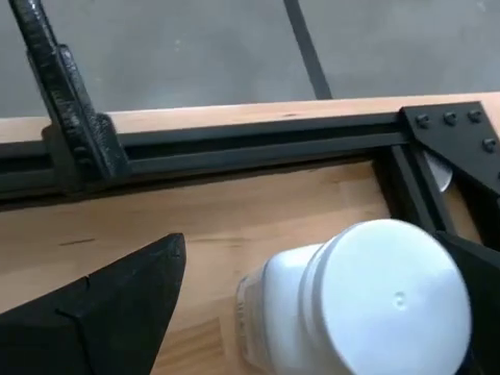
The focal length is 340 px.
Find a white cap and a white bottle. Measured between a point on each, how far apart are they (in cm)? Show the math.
White cap: at (391, 307), depth ~ 7.5 cm
White bottle: at (353, 307), depth ~ 7.4 cm
Difference across the image ~ 0.9 cm
Depth difference = 7.5 - 7.4 = 0.1 cm
Straight-line distance = sqrt(difference across the image**2 + depth difference**2) = sqrt(0.9**2 + 0.1**2) = 0.9 cm
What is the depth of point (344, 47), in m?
1.480
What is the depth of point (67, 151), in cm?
12.8
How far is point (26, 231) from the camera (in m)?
0.136
